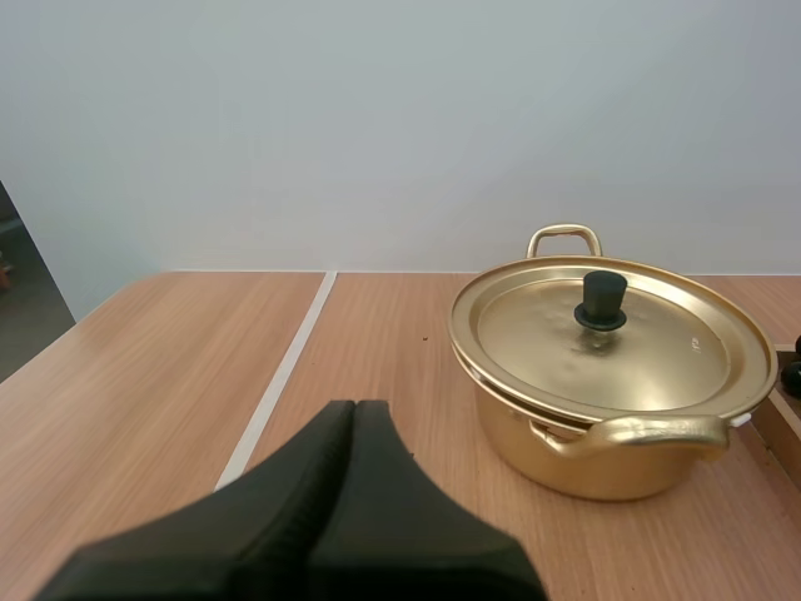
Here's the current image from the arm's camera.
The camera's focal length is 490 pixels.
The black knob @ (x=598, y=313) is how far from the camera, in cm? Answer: 26.6cm
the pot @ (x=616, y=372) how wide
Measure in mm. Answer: 160mm
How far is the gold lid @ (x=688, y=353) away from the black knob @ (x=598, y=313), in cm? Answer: 4.9cm
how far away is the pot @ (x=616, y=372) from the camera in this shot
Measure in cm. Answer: 24.0cm
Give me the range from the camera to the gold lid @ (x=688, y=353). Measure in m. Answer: 0.251m
